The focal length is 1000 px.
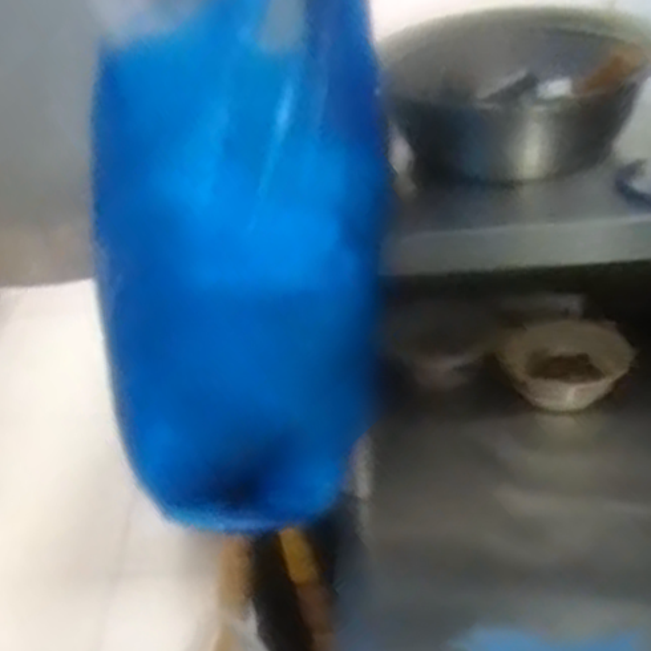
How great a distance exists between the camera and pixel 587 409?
3.818ft

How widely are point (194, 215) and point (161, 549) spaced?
1429 millimetres

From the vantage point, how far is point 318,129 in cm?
78.2

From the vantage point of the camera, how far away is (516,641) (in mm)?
871

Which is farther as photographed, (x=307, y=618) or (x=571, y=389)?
(x=307, y=618)

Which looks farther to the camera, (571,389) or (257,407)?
(571,389)

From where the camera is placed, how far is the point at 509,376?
44.70 inches

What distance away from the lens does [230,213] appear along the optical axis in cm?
80.0

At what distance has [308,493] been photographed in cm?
89.7

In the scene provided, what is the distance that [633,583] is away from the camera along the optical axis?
37.44 inches

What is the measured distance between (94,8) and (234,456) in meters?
0.648

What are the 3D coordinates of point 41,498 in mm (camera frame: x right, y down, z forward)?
(-699, 426, 2381)

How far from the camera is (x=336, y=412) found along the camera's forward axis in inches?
34.09

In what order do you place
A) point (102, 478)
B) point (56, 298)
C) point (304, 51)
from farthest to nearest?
point (56, 298)
point (102, 478)
point (304, 51)

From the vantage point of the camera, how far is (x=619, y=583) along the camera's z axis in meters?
0.950

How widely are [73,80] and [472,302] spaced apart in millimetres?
567

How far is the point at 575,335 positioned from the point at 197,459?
0.525 meters

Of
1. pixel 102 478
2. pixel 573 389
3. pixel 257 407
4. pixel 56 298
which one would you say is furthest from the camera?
pixel 56 298

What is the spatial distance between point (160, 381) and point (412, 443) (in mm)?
380

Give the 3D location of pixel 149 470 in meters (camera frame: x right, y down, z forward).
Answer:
(-0.163, 0.135, 0.908)

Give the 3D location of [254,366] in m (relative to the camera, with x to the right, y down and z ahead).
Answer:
(-0.060, 0.034, 0.841)

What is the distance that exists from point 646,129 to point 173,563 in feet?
4.531

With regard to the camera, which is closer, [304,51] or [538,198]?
[304,51]
